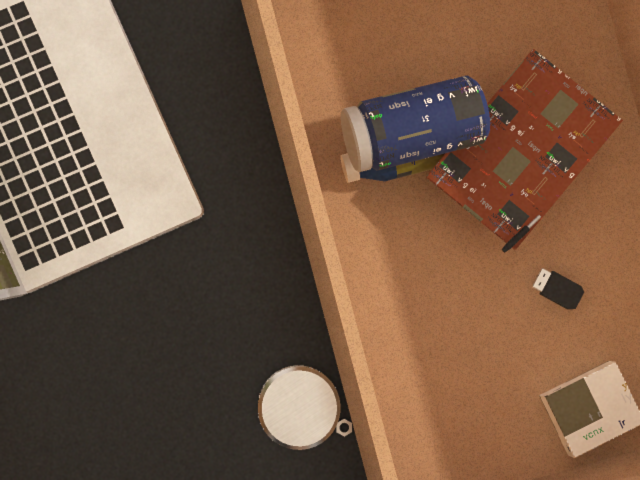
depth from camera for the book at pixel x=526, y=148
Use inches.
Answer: 44.9
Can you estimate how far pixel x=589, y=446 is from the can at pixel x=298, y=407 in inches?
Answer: 12.1
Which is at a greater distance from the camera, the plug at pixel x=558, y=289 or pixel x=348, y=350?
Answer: plug at pixel x=558, y=289
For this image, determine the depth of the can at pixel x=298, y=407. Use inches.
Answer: 44.8
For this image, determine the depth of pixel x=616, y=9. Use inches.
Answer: 47.2
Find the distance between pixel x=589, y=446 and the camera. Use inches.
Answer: 45.7
